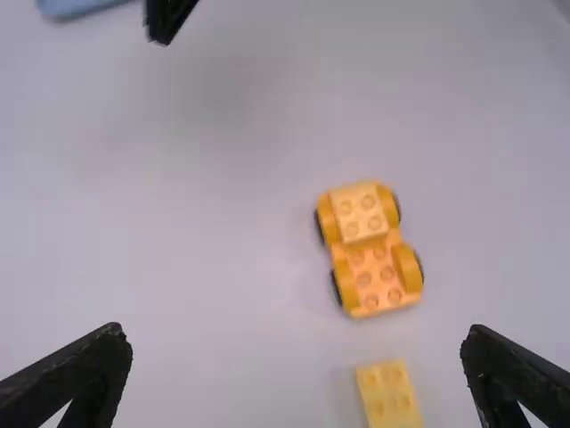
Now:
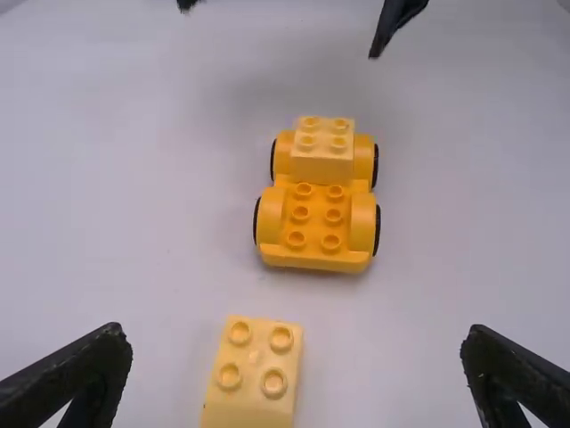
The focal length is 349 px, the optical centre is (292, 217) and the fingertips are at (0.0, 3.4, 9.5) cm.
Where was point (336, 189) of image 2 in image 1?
[379, 247]
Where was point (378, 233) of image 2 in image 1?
[422, 272]
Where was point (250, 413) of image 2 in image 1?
[397, 425]
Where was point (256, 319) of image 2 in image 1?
[375, 369]
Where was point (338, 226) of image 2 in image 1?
[393, 277]
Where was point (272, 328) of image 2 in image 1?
[389, 372]
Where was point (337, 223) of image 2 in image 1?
[391, 276]
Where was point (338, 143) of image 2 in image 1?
[373, 219]
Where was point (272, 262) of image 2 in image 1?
[359, 319]
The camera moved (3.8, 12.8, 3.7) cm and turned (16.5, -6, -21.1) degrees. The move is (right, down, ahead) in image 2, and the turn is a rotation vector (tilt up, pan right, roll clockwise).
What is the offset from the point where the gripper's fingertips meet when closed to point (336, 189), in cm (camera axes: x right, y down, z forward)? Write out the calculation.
Same point in image 1: (379, 247)
Lens distortion: small
With the camera's turn undone = (379, 247) rotated by (-16.5, 6, 21.1) degrees = (389, 396)
Shift in y = 396 - 189 = 207 px
Pixels from centre = 396 - 217 = 179 px
Depth = (focal length * move down - pixels from centre * move ahead) / shift = (349 * 12.8 - 179 * 3.7) / 207 = (4467.2 - 662.3) / 207 = 3804.9 / 207 = 18.4 cm
Right of the camera = (x - centre x) * depth / focal length = (336 - 292) * 18.4 / 349 = 2.3 cm
Down from the camera = (y - centre y) * depth / focal length = (189 - 217) * 18.4 / 349 = -1.5 cm
Offset = (right, down, depth) - fingertips = (2.3, -1.5, 18.4) - (0.0, 3.4, 9.5) = (2.3, -4.9, 8.9) cm
Between the fingers? no
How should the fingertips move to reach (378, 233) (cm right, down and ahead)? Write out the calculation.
Same point in image 1: (422, 272)
Lens distortion: small
With the camera's turn undone = (422, 272) rotated by (-16.5, 6, 21.1) degrees = (429, 447)
Shift in y = 447 - 233 = 214 px
Pixels from centre = 447 - 217 = 230 px
Depth = (focal length * move down - pixels from centre * move ahead) / shift = (349 * 12.8 - 230 * 3.7) / 214 = (4467.2 - 851) / 214 = 3616.2 / 214 = 16.9 cm
Right of the camera = (x - centre x) * depth / focal length = (378 - 292) * 16.9 / 349 = 4.2 cm
Down from the camera = (y - centre y) * depth / focal length = (233 - 217) * 16.9 / 349 = 0.8 cm
Offset = (right, down, depth) - fingertips = (4.2, 0.8, 16.9) - (0.0, 3.4, 9.5) = (4.2, -2.6, 7.4) cm
Between the fingers? no
